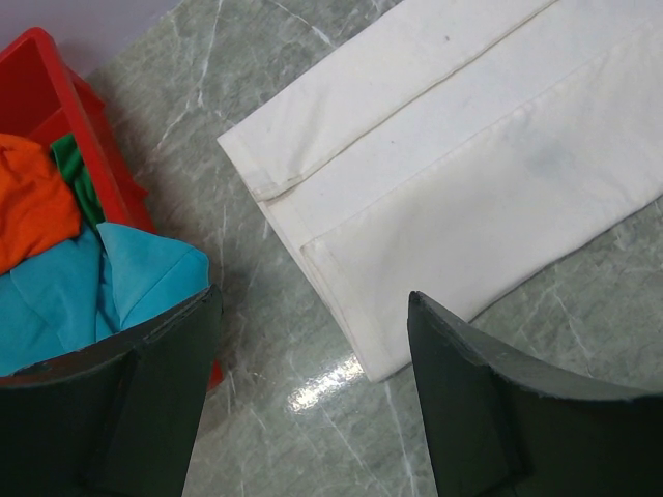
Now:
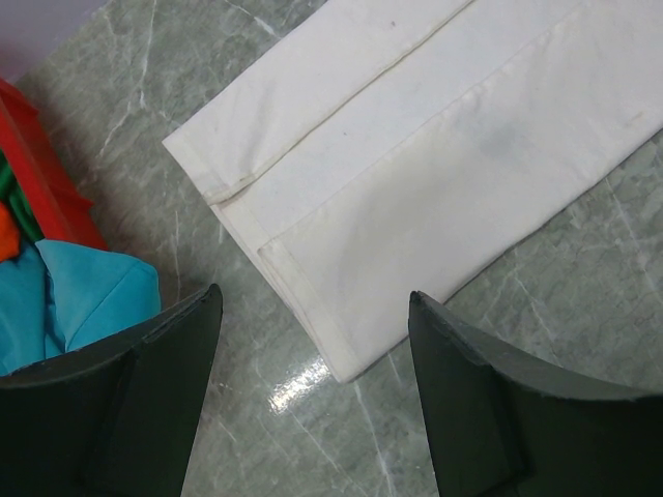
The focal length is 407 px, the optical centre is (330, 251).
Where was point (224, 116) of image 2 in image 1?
[277, 118]
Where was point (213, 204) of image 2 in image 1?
[261, 201]
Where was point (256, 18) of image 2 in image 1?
[313, 27]
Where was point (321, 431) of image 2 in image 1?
[349, 427]
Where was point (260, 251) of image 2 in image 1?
[303, 248]
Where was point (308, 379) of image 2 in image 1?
[339, 376]
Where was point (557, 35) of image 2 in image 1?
[614, 57]
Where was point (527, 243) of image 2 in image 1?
[568, 261]
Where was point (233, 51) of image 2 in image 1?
[289, 57]
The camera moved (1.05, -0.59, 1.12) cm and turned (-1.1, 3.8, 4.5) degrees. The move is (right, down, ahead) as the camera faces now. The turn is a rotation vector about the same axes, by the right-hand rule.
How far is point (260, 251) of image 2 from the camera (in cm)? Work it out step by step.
In image 1: (303, 248)
Lens distortion: small
Corrected for the turn = (303, 248) rotated by (1.1, -3.8, -4.5) degrees = (275, 243)
Parallax in x = 275 - 260 = 15 px
Pixels from centre = 275 - 330 = -55 px
Depth = (focal length * move right - pixels from centre * move ahead) / parallax = (407 * 1.05 - (-55) * 1.12) / 15 = (427.35 - (-61.6)) / 15 = 488.95 / 15 = 32.6 cm
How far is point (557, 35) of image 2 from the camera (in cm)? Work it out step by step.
In image 1: (614, 57)
Lens distortion: small
Corrected for the turn = (614, 57) rotated by (1.1, -3.8, -4.5) degrees = (563, 36)
Parallax in x = 563 - 557 = 6 px, too small to triangulate
Depth by eye: about 30.5 cm
